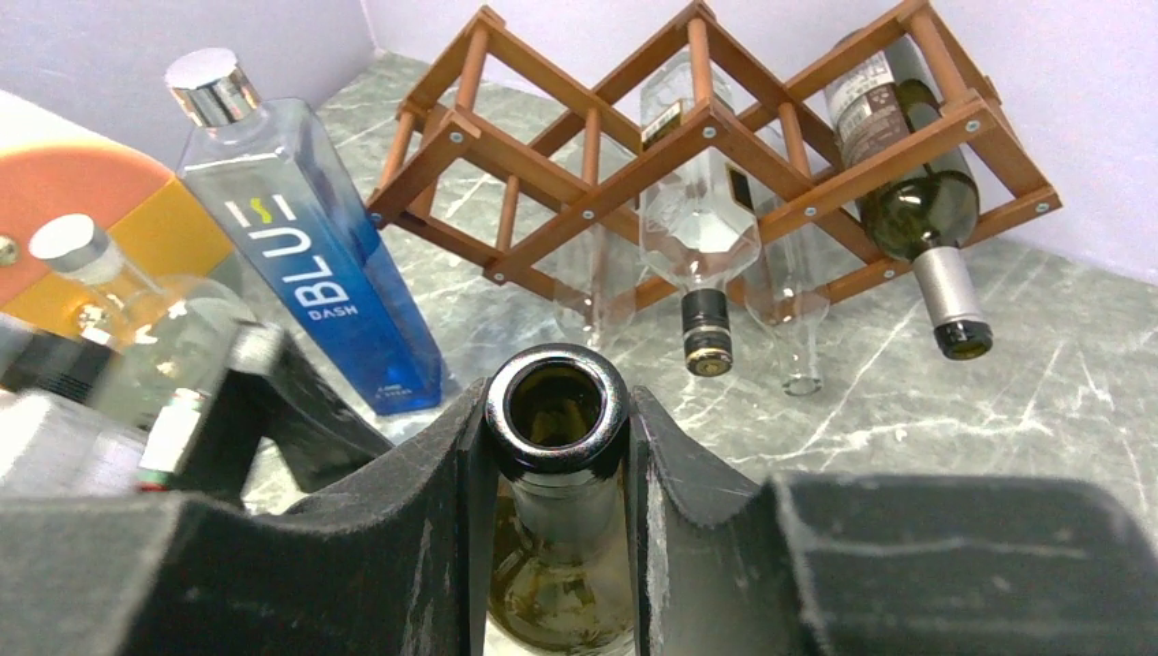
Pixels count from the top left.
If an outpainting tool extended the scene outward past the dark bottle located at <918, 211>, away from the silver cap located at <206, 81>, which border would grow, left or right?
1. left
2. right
2.
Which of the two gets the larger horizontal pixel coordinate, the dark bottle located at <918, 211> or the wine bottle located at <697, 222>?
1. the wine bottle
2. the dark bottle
2.
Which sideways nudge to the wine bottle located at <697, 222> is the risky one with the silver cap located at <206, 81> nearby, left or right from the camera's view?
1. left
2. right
1.
